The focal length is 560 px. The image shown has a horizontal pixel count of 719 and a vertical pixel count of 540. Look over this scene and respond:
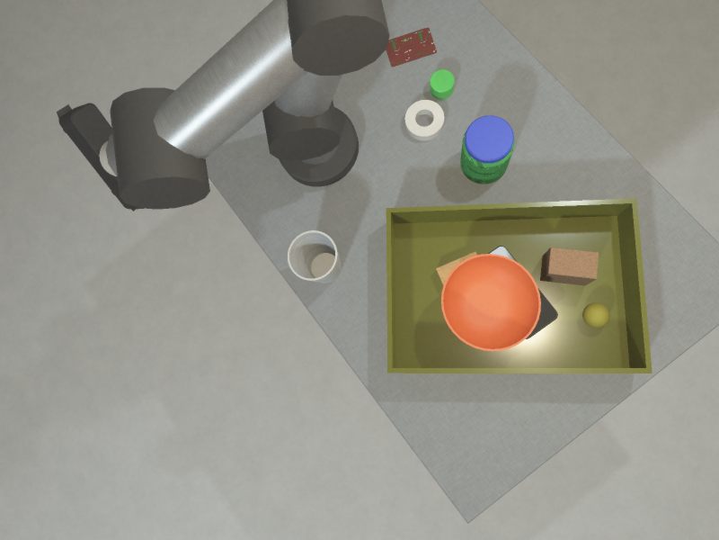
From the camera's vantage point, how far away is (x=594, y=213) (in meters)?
0.904

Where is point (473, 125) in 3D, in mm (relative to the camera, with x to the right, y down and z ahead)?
(176, -223, 866)

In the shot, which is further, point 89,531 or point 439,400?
point 89,531

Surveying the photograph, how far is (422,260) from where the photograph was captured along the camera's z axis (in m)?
0.949

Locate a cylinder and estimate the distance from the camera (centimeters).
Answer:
(441, 84), 97.0 centimeters

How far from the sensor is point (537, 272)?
36.19 inches

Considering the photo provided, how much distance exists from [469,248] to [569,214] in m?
0.168

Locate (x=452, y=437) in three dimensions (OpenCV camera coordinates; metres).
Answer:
(0.149, 0.268, 0.896)

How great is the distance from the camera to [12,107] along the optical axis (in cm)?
212.9

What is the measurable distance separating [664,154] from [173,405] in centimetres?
176.8

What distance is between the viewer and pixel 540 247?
925 millimetres

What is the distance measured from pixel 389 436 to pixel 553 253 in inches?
41.48

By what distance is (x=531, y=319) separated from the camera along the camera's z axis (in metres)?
0.832

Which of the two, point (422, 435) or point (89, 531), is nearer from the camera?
point (422, 435)

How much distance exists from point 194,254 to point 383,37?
4.758 feet

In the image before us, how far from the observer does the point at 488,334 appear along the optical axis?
0.856m

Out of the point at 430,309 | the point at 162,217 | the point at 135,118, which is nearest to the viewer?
the point at 135,118

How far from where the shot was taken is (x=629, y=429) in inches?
64.64

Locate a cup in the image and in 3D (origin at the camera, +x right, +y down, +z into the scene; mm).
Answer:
(315,257), at (-77, -21, 974)

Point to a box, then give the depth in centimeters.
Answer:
(569,266), 84.4 centimeters

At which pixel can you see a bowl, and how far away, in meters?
(491, 302), 0.870 meters
